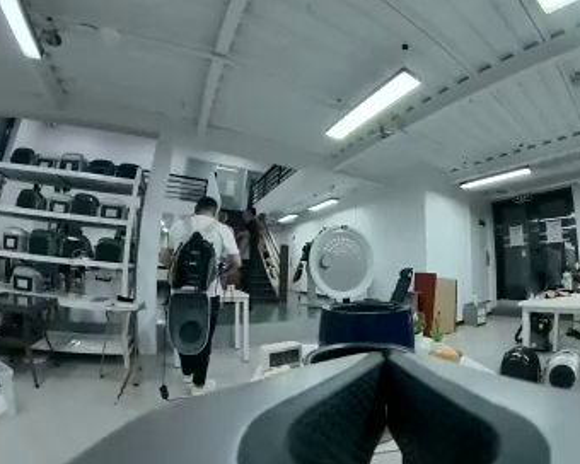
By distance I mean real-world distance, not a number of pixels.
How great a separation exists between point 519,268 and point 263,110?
17.404 feet

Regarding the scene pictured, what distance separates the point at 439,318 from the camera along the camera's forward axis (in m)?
3.26

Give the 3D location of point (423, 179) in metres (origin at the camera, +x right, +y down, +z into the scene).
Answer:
(2.084, -0.855, 3.669)

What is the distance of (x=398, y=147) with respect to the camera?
10.920ft

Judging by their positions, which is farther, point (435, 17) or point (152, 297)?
point (152, 297)

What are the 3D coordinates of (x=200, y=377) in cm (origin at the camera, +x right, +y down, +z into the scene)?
(-82.5, 122.1, 213.7)

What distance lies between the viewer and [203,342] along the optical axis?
6.128ft

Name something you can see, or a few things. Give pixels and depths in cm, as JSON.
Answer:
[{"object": "backpack", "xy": [195, 282], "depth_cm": 196.4}]

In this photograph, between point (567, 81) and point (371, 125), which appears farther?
point (371, 125)

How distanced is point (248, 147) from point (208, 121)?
2.053 feet

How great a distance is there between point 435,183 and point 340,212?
220.7 centimetres

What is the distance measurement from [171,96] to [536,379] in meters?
4.35

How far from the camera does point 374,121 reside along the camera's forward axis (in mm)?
2838

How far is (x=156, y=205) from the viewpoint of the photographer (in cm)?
312.8

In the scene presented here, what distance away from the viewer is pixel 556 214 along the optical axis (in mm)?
3062

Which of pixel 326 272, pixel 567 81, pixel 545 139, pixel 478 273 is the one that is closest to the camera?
pixel 326 272

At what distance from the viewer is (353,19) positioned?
1.55 m

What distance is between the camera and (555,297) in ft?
4.64
